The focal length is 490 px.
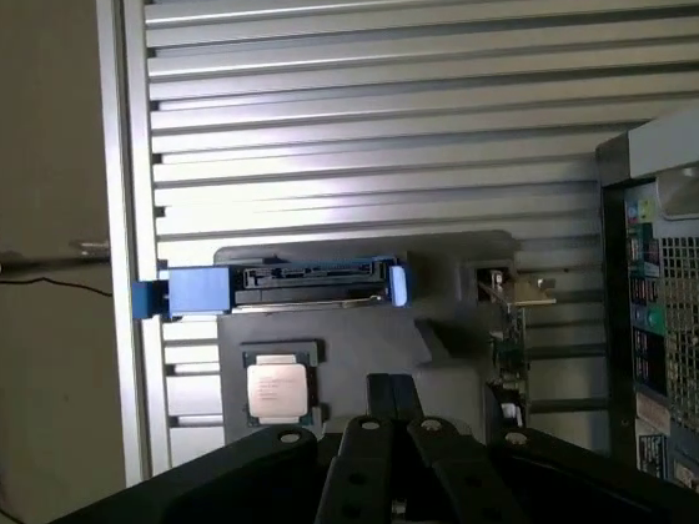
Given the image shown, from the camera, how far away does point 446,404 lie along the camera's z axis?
0.213m

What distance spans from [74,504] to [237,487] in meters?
1.542

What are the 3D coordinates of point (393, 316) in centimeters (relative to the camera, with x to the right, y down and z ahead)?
(3.2, 3.9, 35.1)

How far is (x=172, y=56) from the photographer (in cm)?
36.5

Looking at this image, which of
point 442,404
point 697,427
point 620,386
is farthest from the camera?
point 620,386

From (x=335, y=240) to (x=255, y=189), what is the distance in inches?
2.77

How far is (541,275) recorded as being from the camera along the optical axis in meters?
0.352

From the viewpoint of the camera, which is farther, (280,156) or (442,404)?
(280,156)

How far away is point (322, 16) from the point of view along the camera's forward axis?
354 millimetres

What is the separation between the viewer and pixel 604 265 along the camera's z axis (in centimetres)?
33.3

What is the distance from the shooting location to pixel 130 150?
37.5 cm

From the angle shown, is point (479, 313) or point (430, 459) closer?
point (430, 459)

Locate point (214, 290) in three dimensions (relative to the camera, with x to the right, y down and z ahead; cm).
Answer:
(-5.5, 1.1, 20.2)

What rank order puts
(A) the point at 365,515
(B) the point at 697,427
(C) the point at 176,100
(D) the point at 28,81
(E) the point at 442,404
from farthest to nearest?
(D) the point at 28,81 → (C) the point at 176,100 → (B) the point at 697,427 → (E) the point at 442,404 → (A) the point at 365,515

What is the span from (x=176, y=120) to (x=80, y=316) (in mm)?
1129

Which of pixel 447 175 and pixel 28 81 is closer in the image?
pixel 447 175

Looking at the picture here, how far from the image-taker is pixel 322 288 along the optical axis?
0.669 feet

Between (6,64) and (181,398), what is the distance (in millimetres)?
1381

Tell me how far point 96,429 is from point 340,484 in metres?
1.449

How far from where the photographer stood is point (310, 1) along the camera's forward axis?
1.164ft

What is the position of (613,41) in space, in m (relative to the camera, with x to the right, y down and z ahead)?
(0.188, -0.157, 0.342)

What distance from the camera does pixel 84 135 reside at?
1282mm

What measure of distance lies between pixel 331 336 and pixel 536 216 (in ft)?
0.558
